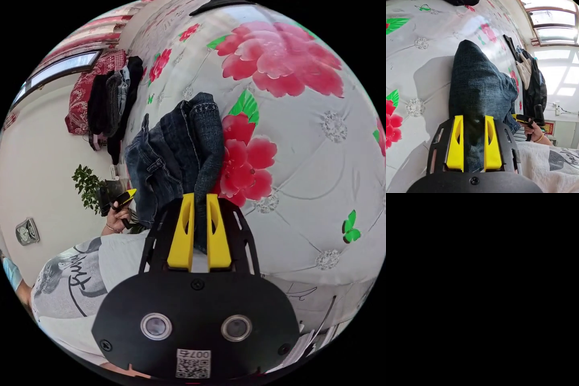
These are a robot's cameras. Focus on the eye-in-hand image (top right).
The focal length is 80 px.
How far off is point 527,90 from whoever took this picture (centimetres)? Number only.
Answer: 91.0
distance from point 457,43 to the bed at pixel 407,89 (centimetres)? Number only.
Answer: 18.4
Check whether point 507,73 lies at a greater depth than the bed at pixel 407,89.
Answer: yes
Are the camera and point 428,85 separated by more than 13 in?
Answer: no
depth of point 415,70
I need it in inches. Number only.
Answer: 4.9
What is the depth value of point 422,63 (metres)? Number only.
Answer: 0.136
